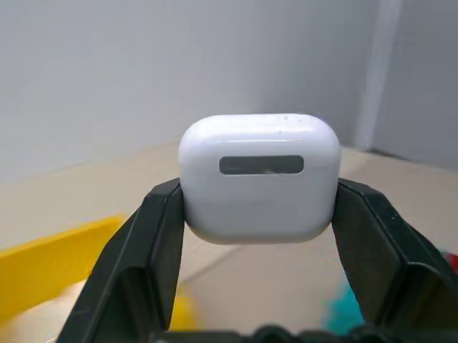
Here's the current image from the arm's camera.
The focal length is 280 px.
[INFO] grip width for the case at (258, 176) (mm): 47
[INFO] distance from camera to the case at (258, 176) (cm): 8.3
